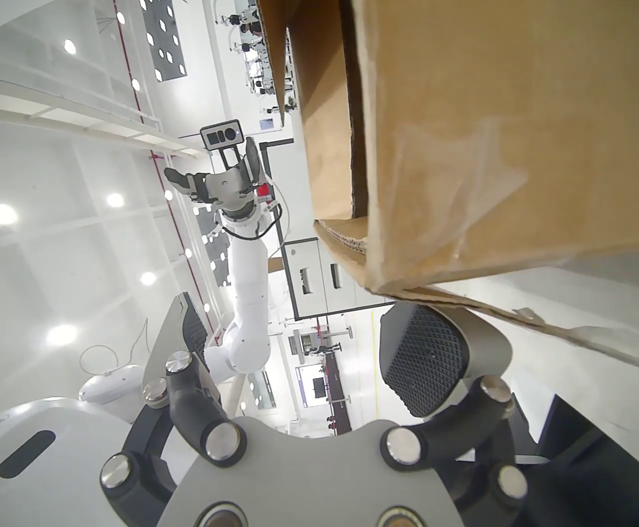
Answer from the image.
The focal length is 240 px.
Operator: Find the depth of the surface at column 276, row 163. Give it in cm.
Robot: 85
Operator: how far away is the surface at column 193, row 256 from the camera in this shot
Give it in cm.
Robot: 596
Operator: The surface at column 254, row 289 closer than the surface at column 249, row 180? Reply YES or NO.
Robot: NO
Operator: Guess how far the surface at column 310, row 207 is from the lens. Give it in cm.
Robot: 90
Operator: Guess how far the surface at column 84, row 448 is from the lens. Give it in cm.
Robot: 28
